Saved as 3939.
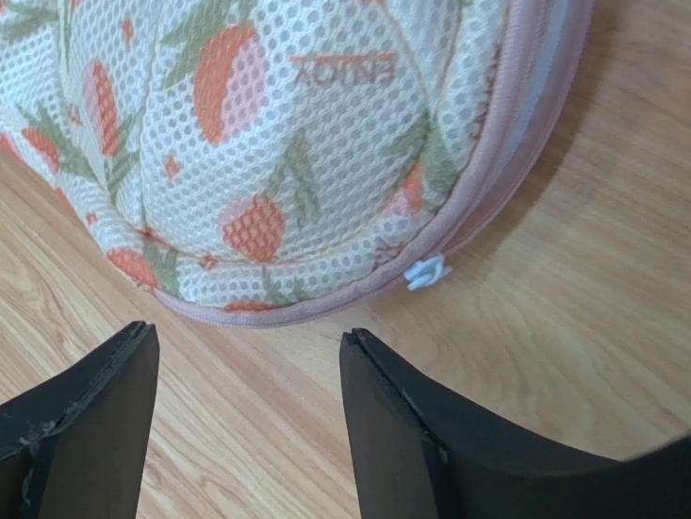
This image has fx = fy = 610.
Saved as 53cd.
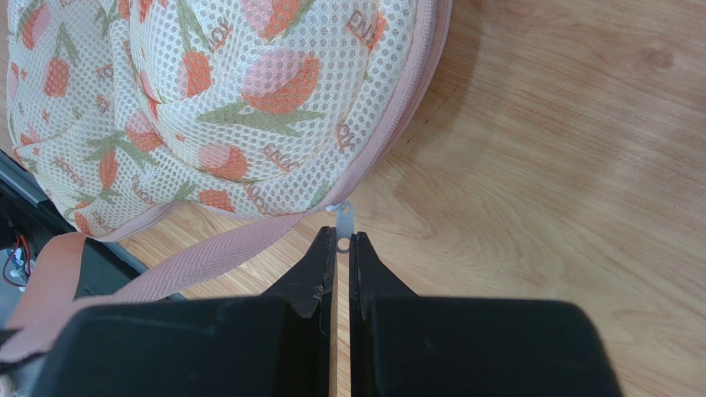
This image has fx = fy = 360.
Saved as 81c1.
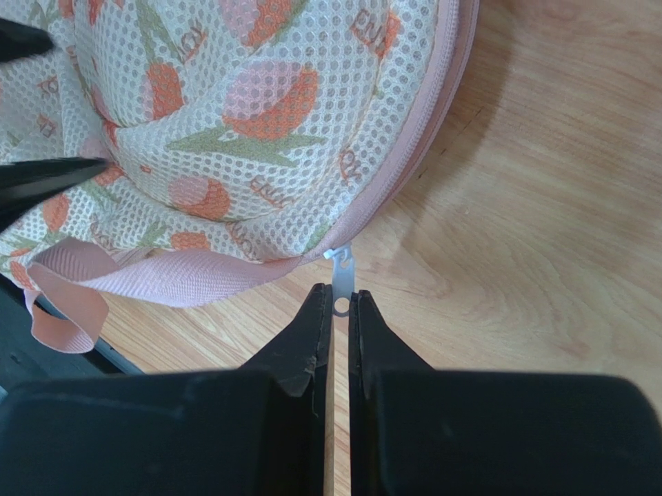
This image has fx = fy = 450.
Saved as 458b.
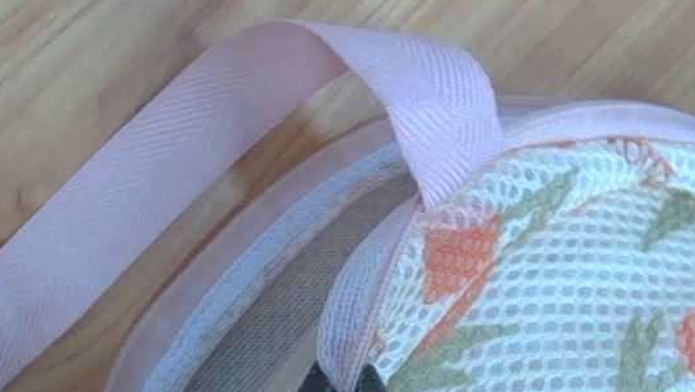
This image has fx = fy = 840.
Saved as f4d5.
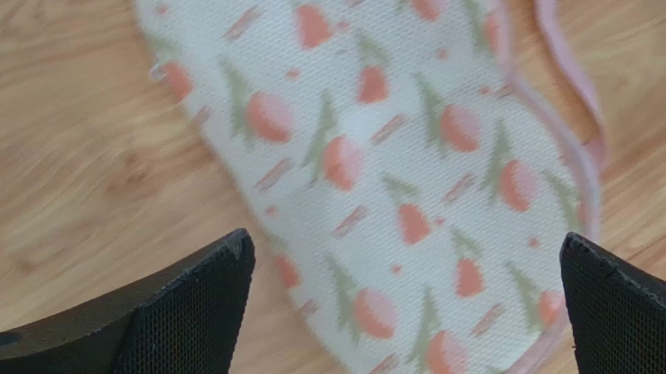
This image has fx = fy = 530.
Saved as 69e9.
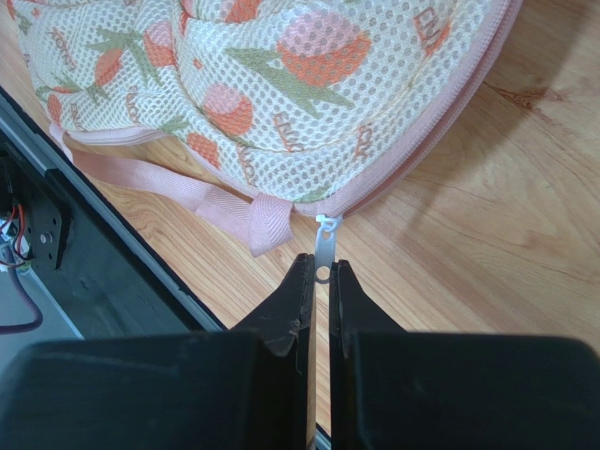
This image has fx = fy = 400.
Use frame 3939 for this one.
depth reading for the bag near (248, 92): 0.141 m
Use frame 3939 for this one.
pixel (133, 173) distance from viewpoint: 0.167 m
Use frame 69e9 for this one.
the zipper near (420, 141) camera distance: 0.134 m
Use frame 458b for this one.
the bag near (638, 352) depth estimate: 0.161 m
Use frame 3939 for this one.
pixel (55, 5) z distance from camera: 0.185 m
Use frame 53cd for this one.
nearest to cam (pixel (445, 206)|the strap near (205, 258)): the strap near (205, 258)
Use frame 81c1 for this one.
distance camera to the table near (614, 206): 0.129 m
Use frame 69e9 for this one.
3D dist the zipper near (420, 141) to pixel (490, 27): 0.040 m
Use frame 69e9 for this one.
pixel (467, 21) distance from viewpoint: 0.123 m
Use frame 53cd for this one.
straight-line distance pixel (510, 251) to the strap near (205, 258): 0.126 m
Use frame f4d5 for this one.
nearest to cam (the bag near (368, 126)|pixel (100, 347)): pixel (100, 347)
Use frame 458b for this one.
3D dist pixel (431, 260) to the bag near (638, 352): 0.049 m
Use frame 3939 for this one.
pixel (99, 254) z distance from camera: 0.236 m
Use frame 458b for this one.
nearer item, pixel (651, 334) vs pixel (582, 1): pixel (651, 334)
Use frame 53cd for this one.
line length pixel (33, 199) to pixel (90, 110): 0.277 m
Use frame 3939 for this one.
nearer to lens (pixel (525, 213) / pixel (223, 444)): pixel (525, 213)
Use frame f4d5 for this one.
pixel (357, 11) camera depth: 0.297 m
